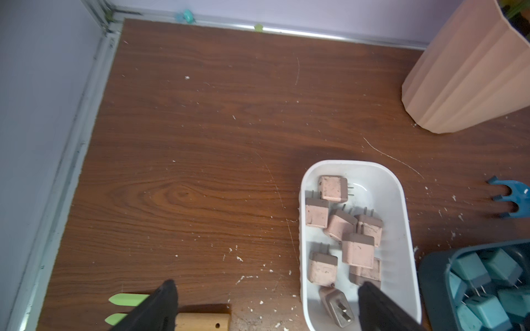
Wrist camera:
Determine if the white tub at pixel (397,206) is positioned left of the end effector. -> No.
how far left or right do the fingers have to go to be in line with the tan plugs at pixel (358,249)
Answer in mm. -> 140 millimeters to the right to line up with the tan plugs at pixel (358,249).
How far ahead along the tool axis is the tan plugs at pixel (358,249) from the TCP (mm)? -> Around 140 millimeters to go.
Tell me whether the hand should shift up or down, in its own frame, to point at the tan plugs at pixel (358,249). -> In the gripper's frame, the vertical direction toward the tan plugs at pixel (358,249) is down.
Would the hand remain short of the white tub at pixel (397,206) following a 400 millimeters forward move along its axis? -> No.
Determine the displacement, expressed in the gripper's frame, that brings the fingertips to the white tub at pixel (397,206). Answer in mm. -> In the gripper's own frame, the offset from the fingertips to the white tub at pixel (397,206) is 210 millimeters to the right, 86 millimeters down and 180 millimeters forward.
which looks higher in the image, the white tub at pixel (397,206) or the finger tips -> In the image, the white tub at pixel (397,206) appears higher than the finger tips.
